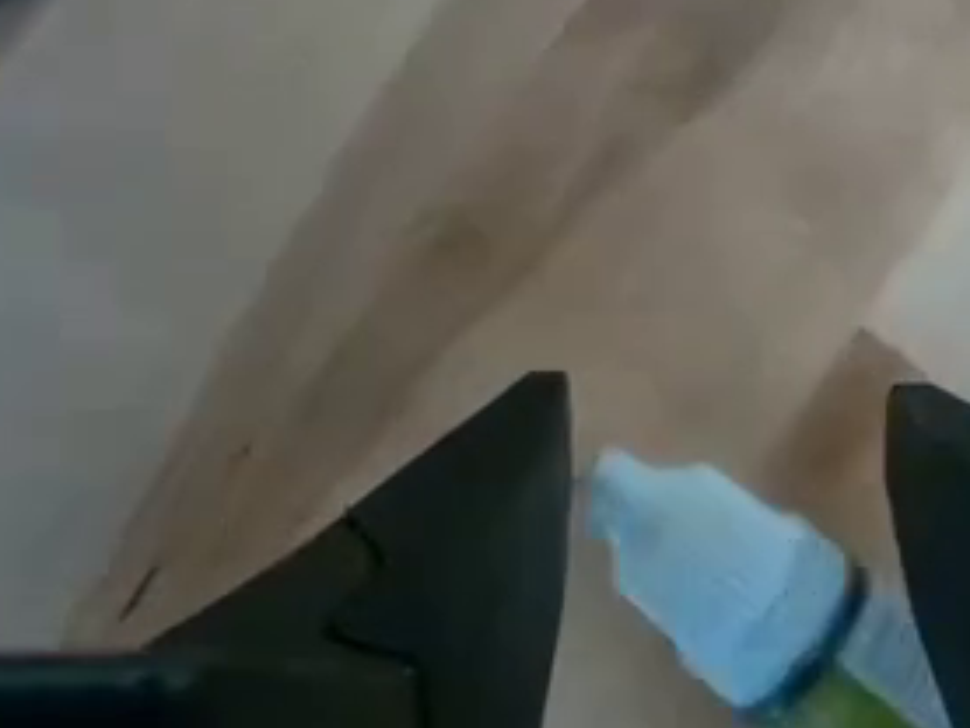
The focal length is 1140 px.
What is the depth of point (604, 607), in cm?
11.7
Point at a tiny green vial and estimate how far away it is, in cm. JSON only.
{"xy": [803, 642], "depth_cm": 10.6}
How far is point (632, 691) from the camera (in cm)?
11.6
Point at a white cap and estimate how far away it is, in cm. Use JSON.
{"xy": [733, 572], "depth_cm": 10.7}
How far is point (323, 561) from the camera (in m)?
0.069
